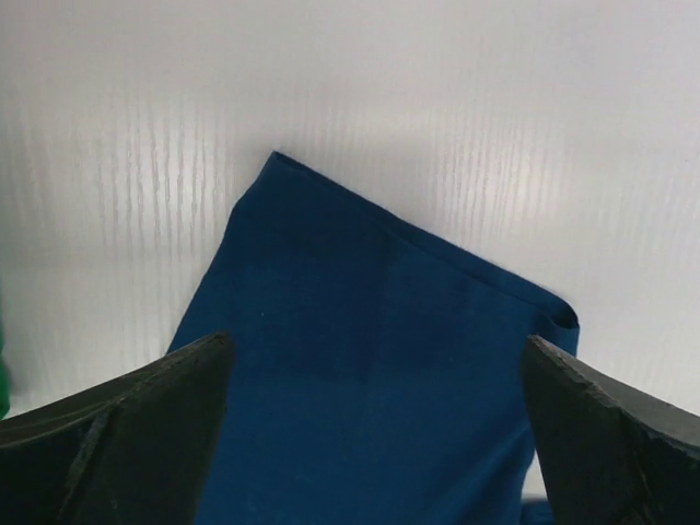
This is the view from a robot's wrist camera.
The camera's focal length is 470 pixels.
Give me the range from the camera to the sleeve at [369, 372]. In centimetres, please.
Answer:
20.7
How much distance separates the camera from the surface at [264, 91]? In centimetres, please.
Answer:
17.6
Estimate the real-world distance between the sleeve at [369, 372] and the surface at [171, 126]. In centimetres, please.
Answer:
12.5
Can you tell me which is farther away, the surface at [586, 486] or the surface at [254, 296]?
Answer:
surface at [254, 296]
I need the actual distance from the surface at [688, 479] to the surface at [586, 140], not the on-screen one. In centimetres, please.
Answer:
15.7
Estimate the camera's range to the surface at [688, 479]. In centimetres, please.
Answer:
5.8
